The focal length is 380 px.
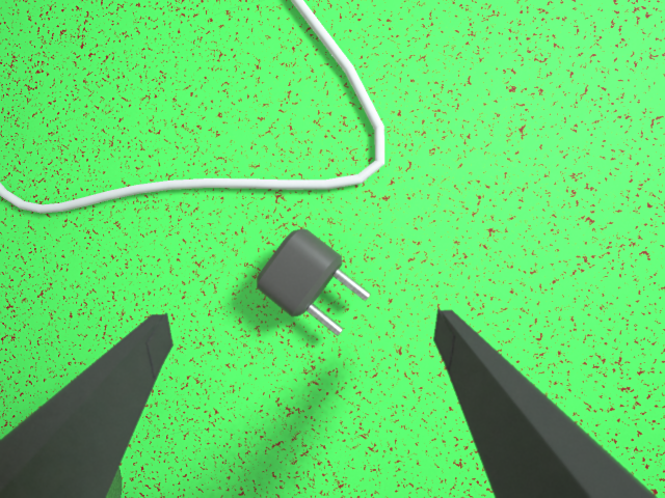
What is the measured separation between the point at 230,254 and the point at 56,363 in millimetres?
114

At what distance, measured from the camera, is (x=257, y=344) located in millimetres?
179

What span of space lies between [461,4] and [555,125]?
6.4 cm

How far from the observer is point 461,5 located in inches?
6.31

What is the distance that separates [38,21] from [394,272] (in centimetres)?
22.3

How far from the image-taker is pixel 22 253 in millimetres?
202

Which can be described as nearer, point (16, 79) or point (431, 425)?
point (431, 425)

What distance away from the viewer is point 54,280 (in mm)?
199

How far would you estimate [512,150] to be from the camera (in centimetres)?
15.8

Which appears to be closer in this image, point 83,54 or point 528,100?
point 528,100

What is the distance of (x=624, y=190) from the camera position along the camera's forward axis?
5.94 inches

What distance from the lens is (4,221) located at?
0.203m

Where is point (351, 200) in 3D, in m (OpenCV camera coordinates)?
(0.009, -0.022, 0.170)

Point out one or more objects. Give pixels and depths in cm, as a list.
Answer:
- plug [304,276]: 15.0 cm

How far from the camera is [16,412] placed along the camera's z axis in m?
0.204

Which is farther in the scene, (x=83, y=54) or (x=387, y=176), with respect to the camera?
(x=83, y=54)

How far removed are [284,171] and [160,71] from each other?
0.266 feet

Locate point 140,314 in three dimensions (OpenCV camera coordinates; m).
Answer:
(-0.096, 0.033, 0.190)
